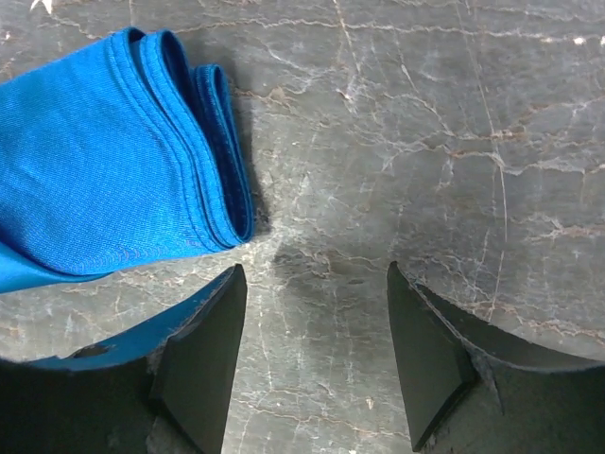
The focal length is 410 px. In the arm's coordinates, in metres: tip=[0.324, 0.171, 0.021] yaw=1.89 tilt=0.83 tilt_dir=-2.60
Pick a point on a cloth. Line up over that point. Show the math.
Cloth: at (84, 175)
Where the gripper would land: (324, 267)
Gap right in the image ~ -0.093 m
Gap up in the image ~ 0.036 m
Image right, in the arm's axes = (cos(yaw), sin(yaw)) = (cos(1.89), sin(1.89)) = (-0.314, 0.949)
Image up, in the arm's axes = (-sin(yaw), cos(yaw)) = (-0.949, -0.314)
Move = gap right * image right + gap up * image up = -0.093 * (-0.314, 0.949) + 0.036 * (-0.949, -0.314) = (-0.005, -0.100) m
New position = tip + move = (0.324, 0.171) + (-0.005, -0.100) = (0.319, 0.071) m
Length of the move = sqrt((-0.005)**2 + (-0.100)**2) = 0.100 m
Lined up before the move (within 0.02 m)? 0.100 >= 0.02, so no
